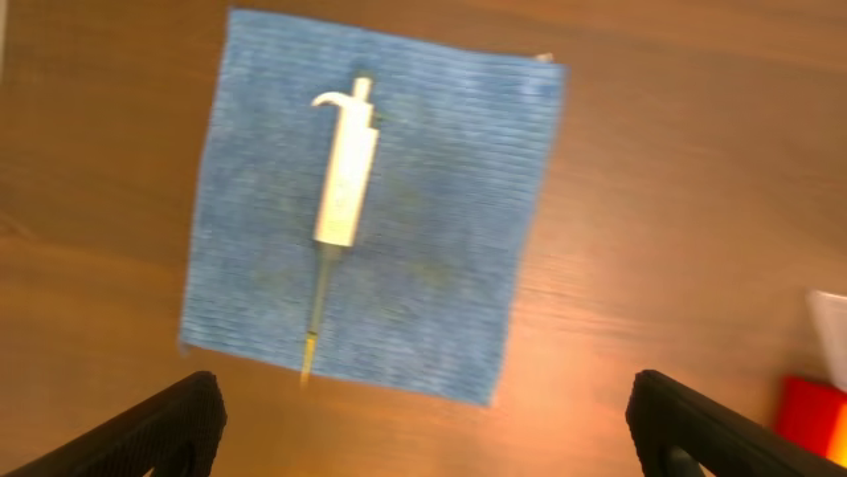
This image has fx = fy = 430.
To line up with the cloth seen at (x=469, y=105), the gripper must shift right.
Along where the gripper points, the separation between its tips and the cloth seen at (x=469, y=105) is 308 millimetres.
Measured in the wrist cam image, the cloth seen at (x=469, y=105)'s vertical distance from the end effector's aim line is 14 millimetres up.
